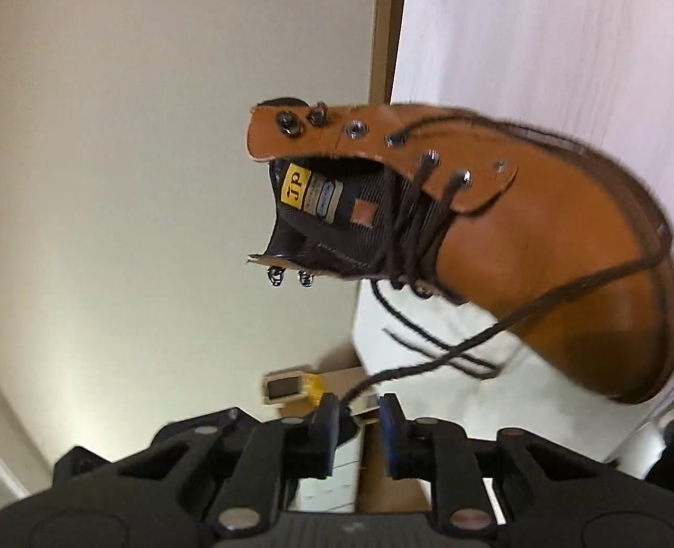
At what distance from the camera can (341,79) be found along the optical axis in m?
1.558

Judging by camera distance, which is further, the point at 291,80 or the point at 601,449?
the point at 291,80

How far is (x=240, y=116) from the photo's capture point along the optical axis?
4.882 feet

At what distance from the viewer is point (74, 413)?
6.096 ft

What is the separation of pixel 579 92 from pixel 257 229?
167.3cm

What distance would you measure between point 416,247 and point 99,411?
2.390 m

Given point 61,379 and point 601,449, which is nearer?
point 601,449

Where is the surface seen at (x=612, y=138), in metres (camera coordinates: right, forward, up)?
(0.136, 0.154, 0.072)

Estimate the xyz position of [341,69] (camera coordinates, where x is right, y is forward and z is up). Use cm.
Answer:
(0.8, 153.4, 88.1)

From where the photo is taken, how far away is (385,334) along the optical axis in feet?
1.545

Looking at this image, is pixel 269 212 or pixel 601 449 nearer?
pixel 601 449

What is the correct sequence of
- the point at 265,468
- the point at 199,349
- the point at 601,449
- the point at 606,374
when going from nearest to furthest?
the point at 265,468, the point at 606,374, the point at 601,449, the point at 199,349

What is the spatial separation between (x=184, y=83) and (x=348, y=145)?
1475 millimetres

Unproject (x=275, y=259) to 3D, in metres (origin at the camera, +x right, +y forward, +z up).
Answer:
(-0.037, 0.237, 0.009)

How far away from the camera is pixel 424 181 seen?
169mm

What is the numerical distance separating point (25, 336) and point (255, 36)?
69.32 inches

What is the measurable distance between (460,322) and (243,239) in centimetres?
155.7

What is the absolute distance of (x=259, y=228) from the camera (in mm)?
1768

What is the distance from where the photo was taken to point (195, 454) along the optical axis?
0.068m

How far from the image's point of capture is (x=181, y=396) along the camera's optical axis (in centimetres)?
207.8

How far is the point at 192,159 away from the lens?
4.920ft

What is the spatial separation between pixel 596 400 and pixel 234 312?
6.179 feet

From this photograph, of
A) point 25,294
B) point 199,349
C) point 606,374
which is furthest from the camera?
point 199,349
